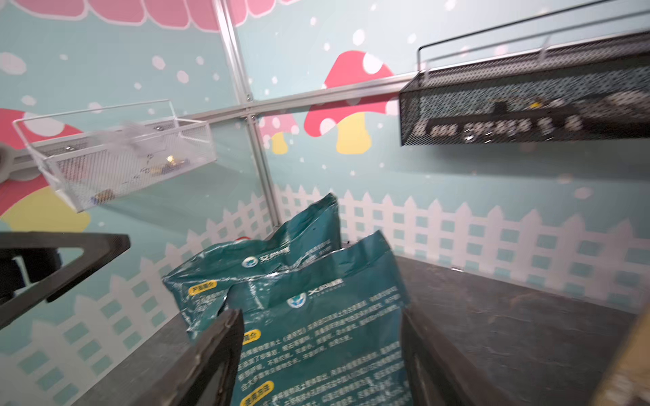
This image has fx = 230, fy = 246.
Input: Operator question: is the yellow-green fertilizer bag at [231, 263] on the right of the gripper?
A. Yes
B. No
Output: B
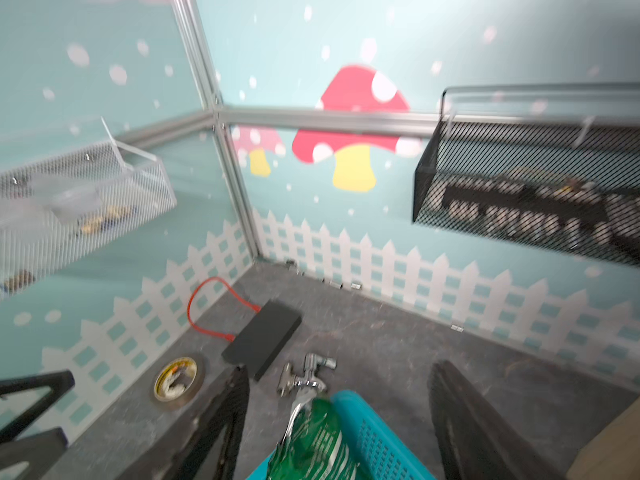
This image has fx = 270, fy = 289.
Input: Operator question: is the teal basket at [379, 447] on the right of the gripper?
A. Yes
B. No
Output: A
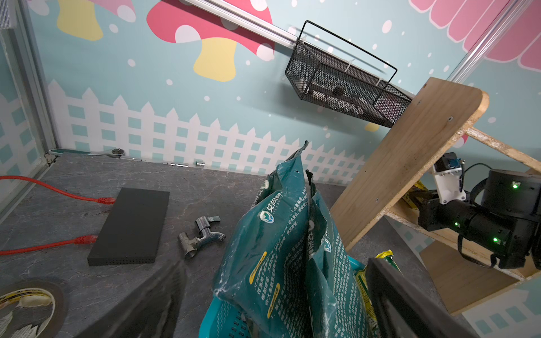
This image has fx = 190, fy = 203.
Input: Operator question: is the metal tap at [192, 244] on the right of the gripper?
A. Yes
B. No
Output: B
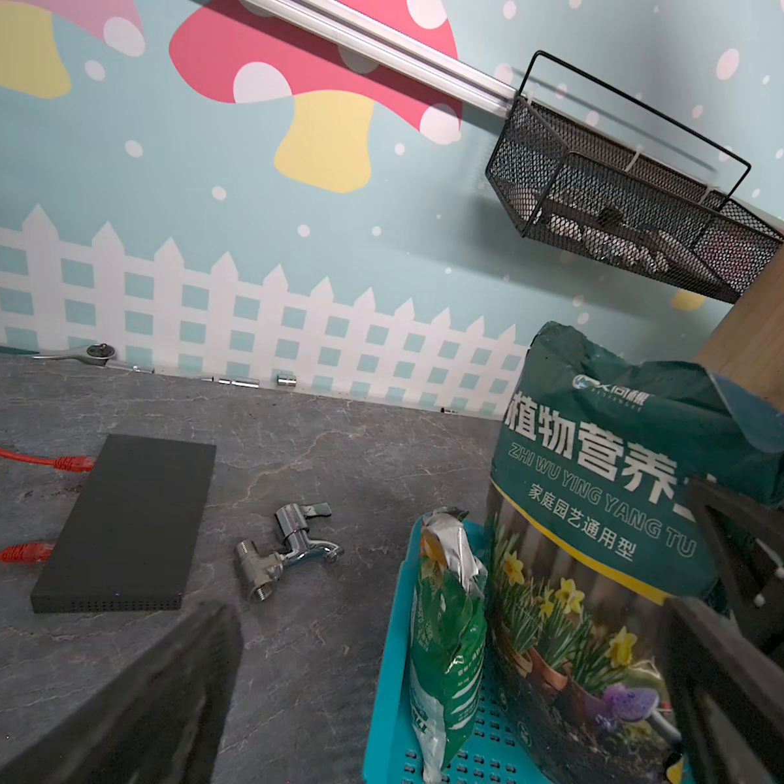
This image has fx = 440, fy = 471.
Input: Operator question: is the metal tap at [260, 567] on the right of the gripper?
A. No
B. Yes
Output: A
